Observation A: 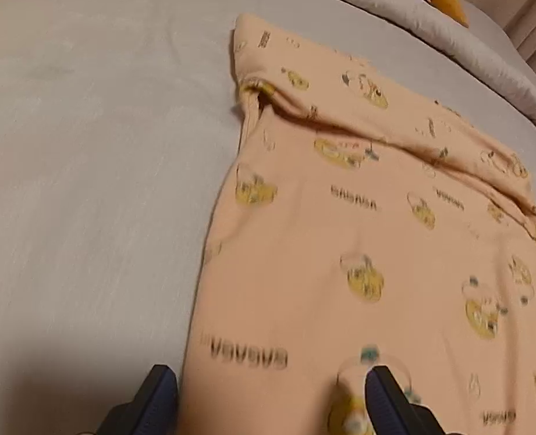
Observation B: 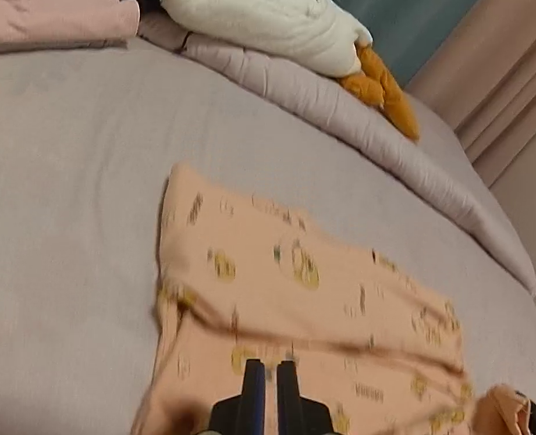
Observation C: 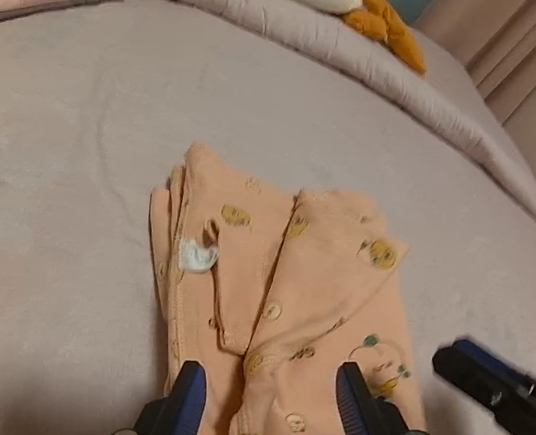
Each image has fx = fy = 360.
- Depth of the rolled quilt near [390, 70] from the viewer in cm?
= 62.2
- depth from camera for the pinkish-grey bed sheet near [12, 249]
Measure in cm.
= 16.6
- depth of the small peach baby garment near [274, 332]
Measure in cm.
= 17.7
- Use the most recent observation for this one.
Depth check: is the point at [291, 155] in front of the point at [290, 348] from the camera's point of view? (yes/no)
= No.
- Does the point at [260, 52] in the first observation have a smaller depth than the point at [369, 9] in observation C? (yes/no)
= Yes.
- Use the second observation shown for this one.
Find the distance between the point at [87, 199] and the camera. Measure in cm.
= 23.7
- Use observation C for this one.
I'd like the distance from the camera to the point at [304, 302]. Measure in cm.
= 19.5
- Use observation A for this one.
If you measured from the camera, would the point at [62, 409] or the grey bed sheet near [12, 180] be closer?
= point at [62, 409]
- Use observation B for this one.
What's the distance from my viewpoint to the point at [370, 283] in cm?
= 33.5
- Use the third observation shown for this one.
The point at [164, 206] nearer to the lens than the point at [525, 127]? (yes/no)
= Yes.
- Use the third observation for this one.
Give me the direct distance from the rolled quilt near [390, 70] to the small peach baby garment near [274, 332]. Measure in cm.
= 60.8
